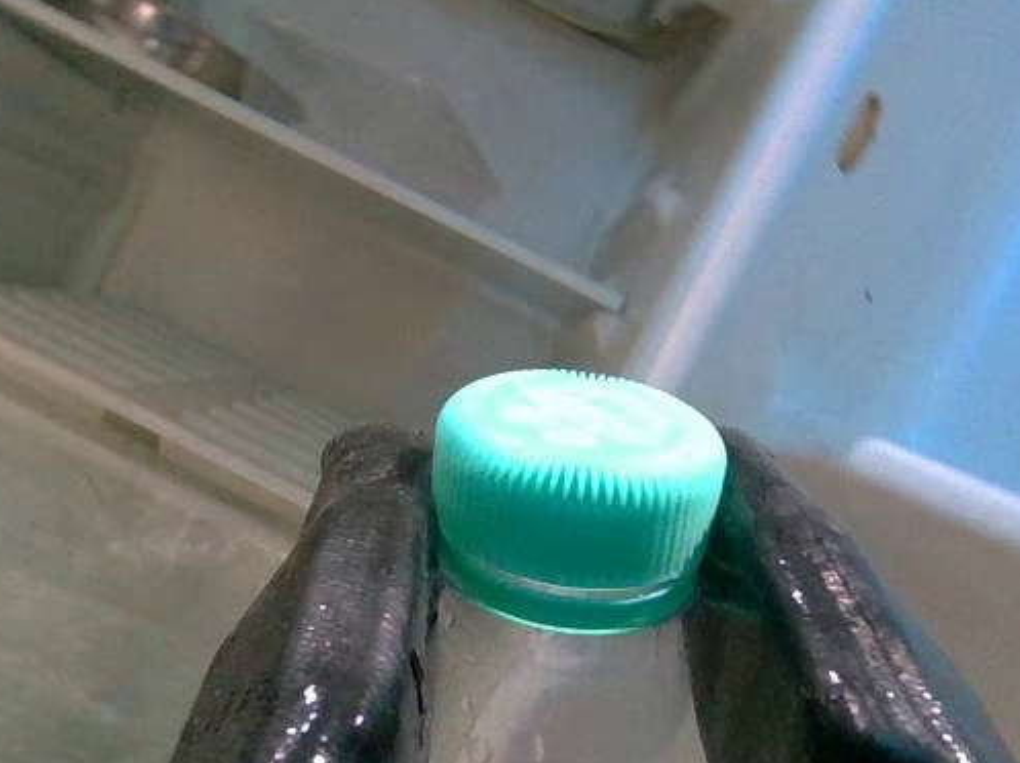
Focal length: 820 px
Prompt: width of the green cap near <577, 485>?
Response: 2.7 cm.

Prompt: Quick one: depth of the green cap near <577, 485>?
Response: 7.2 cm.

